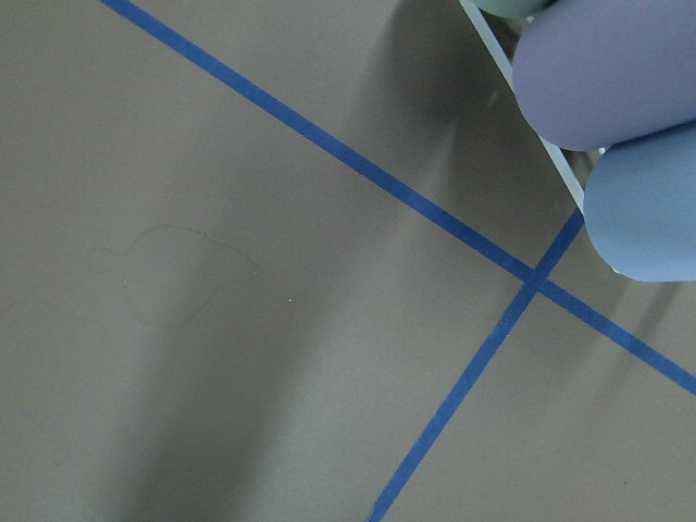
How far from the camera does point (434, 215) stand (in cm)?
31.8

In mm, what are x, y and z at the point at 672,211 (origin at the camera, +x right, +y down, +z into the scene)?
(133, -20, 206)

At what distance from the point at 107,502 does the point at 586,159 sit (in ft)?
1.233

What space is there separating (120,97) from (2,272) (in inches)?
5.32

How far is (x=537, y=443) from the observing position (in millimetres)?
324

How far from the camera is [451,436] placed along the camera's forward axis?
325 mm

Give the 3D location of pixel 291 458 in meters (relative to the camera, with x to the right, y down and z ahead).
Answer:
(-0.037, 0.129, 0.326)

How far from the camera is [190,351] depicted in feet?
1.058

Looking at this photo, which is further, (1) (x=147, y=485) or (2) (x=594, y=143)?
(1) (x=147, y=485)

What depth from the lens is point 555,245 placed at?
318mm

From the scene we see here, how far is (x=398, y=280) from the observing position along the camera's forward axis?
0.320 metres

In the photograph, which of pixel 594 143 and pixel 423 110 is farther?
pixel 423 110

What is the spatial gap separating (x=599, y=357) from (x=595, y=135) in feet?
0.513

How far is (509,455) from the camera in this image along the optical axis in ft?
1.066

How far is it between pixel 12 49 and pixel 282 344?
25.2 centimetres

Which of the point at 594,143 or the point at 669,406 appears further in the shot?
the point at 669,406

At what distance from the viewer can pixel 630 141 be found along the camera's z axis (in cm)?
23.9

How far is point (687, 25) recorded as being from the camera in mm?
170

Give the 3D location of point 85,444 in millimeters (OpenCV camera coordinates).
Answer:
(-171, 120, 325)

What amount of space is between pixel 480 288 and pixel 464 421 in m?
0.087

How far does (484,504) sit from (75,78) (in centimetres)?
37.7
